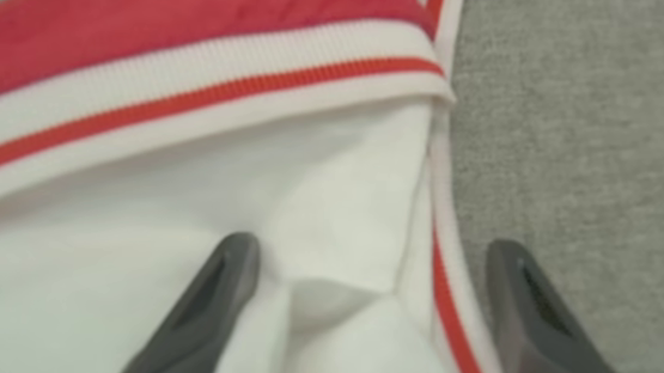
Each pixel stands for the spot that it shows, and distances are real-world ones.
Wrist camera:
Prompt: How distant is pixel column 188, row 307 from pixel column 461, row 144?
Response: 0.05 meters

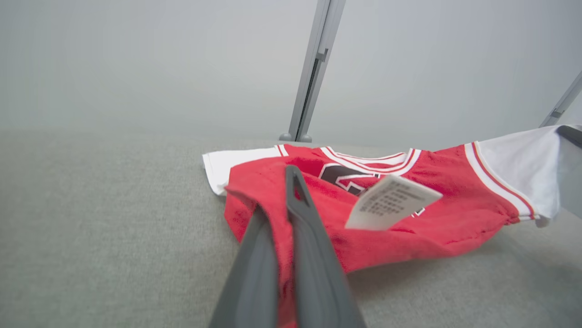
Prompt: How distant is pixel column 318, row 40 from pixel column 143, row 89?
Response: 0.47 meters

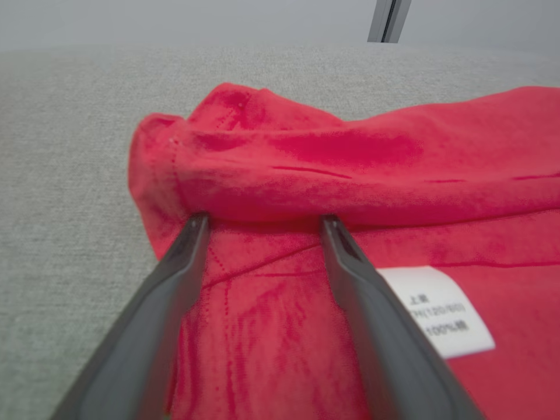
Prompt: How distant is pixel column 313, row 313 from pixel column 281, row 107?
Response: 0.09 meters

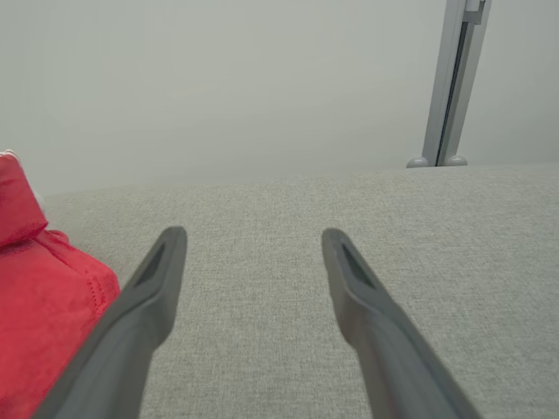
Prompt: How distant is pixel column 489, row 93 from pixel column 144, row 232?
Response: 0.62 meters

